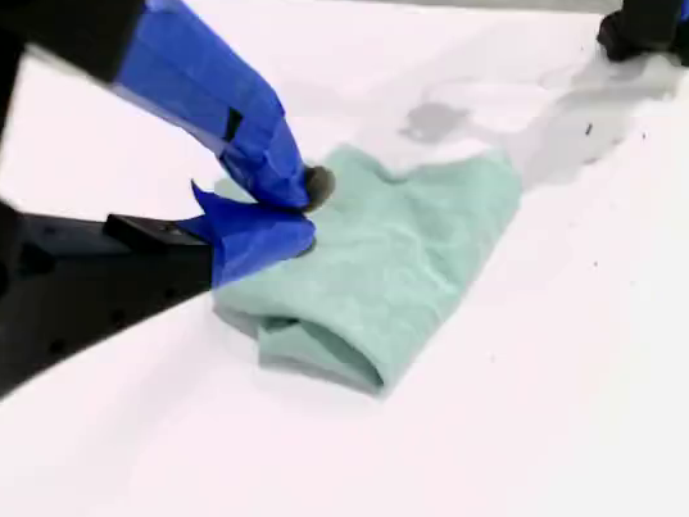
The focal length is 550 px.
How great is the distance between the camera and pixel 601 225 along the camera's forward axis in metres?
0.21

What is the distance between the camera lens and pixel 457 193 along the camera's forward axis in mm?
211

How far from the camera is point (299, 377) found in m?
0.20

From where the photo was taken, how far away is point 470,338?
0.20 metres

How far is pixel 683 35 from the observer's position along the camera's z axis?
0.25m

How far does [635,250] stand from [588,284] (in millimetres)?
24

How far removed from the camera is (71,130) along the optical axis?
342 millimetres

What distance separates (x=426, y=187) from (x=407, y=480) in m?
0.12

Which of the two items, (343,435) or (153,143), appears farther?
(153,143)

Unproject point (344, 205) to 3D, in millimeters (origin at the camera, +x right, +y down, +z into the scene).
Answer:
(0, -25, 232)

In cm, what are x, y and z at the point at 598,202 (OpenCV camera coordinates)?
(10.3, -2.5, 22.0)

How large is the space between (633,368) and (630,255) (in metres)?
0.05

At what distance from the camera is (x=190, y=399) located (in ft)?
0.67

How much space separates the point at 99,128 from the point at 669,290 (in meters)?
0.31

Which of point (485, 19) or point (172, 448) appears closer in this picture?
point (172, 448)

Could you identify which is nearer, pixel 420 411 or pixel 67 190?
pixel 420 411

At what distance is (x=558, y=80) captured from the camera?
10.66 inches

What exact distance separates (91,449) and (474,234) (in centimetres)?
15.5

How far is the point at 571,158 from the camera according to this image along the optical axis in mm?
237

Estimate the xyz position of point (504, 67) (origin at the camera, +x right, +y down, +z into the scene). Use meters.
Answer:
(0.086, -0.113, 0.287)

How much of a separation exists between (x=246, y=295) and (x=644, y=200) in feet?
0.53
